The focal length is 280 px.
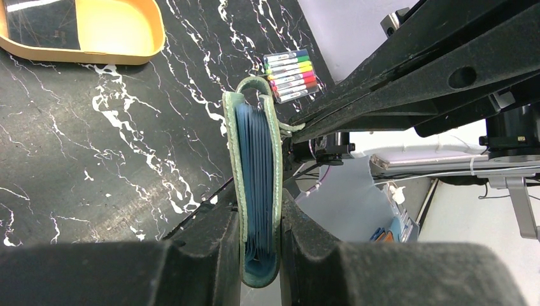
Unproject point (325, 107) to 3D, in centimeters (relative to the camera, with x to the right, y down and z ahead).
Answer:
(3.0, -2.4, 13.9)

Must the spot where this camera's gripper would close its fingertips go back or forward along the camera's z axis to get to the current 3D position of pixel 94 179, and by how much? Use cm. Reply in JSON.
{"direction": "forward", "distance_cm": 20.6}

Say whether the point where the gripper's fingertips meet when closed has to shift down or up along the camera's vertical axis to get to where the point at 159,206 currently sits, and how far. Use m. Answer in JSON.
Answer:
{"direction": "down", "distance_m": 0.057}

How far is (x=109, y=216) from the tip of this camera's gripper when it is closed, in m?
0.30

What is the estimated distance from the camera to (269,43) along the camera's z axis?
594mm

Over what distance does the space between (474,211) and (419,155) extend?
266.3 centimetres

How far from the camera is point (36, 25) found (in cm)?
31.2

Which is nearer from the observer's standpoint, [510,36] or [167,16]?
[510,36]

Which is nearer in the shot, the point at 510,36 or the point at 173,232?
the point at 510,36

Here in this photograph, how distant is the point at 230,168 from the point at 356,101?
15.02 inches

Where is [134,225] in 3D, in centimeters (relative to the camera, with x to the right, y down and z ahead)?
(-18.2, 9.8, 38.1)

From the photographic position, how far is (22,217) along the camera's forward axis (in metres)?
0.31

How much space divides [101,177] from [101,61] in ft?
0.50

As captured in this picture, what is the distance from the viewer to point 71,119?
1.134 feet

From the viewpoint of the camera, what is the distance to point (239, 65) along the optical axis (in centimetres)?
53.4

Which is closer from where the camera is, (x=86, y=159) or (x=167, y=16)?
(x=86, y=159)

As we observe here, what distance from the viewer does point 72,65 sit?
13.89 inches

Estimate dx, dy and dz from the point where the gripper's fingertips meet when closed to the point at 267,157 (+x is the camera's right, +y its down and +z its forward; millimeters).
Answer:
(3, -17, -51)

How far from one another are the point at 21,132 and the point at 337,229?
633mm

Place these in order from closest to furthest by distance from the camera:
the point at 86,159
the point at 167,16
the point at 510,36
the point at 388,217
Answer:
1. the point at 510,36
2. the point at 86,159
3. the point at 167,16
4. the point at 388,217

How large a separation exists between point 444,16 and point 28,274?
144 mm

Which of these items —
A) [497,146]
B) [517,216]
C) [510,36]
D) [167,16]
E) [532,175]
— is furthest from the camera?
[517,216]

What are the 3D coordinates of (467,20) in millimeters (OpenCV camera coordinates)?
(78, -52, 105)

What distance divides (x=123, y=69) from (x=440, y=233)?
10.548 ft

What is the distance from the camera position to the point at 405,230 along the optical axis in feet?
3.00

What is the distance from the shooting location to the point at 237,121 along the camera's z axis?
99 mm

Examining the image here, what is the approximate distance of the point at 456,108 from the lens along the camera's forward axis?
0.14 metres
